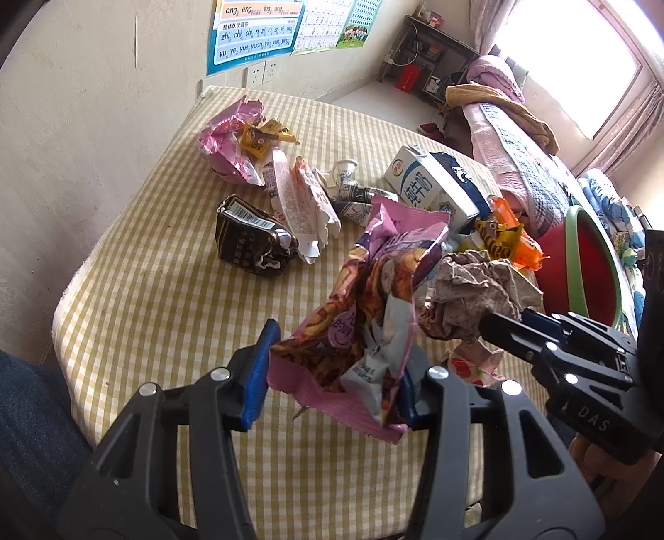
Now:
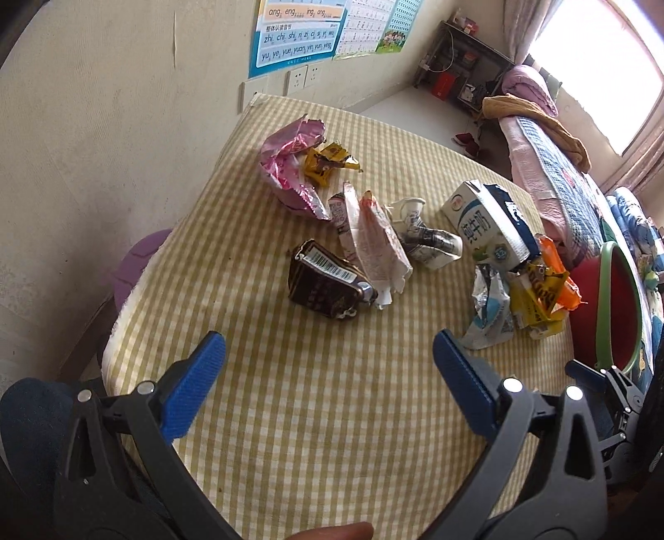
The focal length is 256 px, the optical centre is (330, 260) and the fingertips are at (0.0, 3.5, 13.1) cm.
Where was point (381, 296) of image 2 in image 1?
[305, 247]
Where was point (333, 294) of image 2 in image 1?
[256, 247]
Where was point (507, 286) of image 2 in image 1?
[456, 243]
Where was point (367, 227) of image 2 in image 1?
[296, 189]
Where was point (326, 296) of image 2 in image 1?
[251, 252]
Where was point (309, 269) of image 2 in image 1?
[231, 222]
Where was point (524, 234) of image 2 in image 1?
[473, 194]
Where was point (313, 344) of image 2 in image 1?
[242, 301]
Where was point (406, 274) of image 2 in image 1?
[330, 224]
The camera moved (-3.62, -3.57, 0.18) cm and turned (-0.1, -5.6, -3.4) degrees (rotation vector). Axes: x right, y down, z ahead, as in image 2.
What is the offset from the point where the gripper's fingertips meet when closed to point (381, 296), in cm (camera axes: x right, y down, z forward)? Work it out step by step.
In image 1: (305, 247)
Lens distortion: small
Without the rotation = (305, 247) rotated by (0.1, 5.6, 3.4) degrees = (331, 246)
Disparity in x = 331 − 381 = -50 px
Pixels from centre = 331 − 330 = 1 px
Depth = (focal length × move right − pixels from centre × move ahead) / disparity = (256 × (-3.62) − 1 × 0.18) / (-50) = (-926.72 − 0.18) / (-50) = -926.9 / (-50) = 18.5 cm
Right of the camera = (x − centre x) × depth / focal length = (381 − 330) × 18.5 / 256 = 3.7 cm
Down from the camera = (y − centre y) × depth / focal length = (296 − 260) × 18.5 / 256 = 2.6 cm
From the fingertips = (right, down, depth) − fingertips = (3.7, 2.6, 18.5) − (0.0, 3.5, 13.1) = (3.7, -0.9, 5.4) cm
Is that point where the fingertips would close? no
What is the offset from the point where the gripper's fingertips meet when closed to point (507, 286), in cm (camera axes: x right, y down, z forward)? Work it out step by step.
In image 1: (456, 243)
Lens distortion: too large to triangulate
Estimated depth ≈ 23.1 cm
Right of the camera ≈ 19.5 cm
Down from the camera ≈ 2.8 cm
From the fingertips = (right, down, depth) − fingertips = (19.5, 2.8, 23.1) − (0.0, 3.5, 13.1) = (19.5, -0.7, 10.0) cm
Is that point where the fingertips would close? no
